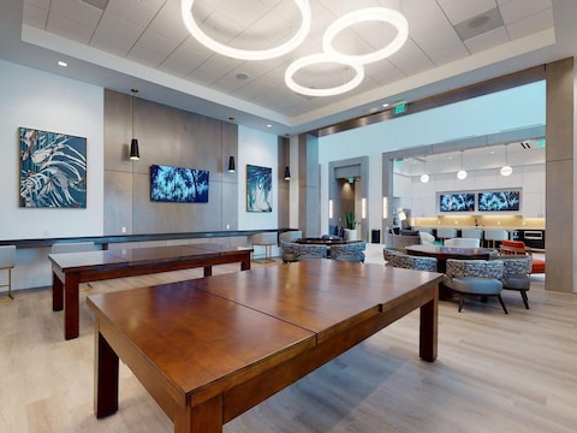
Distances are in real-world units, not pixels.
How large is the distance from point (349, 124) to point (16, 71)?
6.67 meters

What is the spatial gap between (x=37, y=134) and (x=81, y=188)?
105 cm

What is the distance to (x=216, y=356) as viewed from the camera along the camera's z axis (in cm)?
105

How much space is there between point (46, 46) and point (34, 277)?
3668 mm

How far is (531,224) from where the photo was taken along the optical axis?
408 inches

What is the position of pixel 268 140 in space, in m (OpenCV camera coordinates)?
(-0.59, -2.23, 8.64)

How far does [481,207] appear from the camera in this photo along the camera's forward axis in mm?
11577

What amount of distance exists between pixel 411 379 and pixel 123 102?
21.5ft

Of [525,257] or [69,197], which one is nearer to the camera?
[525,257]

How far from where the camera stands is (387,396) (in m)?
2.07

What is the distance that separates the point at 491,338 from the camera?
3043 millimetres

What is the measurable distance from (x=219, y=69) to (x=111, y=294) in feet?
15.7

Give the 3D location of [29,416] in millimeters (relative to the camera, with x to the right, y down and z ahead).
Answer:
(-1609, 1242, 1807)

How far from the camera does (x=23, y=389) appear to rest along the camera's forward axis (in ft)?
6.86

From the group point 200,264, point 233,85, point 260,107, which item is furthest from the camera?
point 260,107

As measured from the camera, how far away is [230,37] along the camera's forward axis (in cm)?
442

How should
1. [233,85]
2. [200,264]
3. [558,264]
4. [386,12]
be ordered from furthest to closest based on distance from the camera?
[233,85] > [558,264] > [200,264] > [386,12]

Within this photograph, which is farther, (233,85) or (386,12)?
(233,85)

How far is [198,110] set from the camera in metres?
6.76

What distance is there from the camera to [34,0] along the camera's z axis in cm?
361

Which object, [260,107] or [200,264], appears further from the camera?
[260,107]

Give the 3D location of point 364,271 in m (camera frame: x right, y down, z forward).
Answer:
(0.66, 0.48, 2.61)

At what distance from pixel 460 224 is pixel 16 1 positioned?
44.4 feet
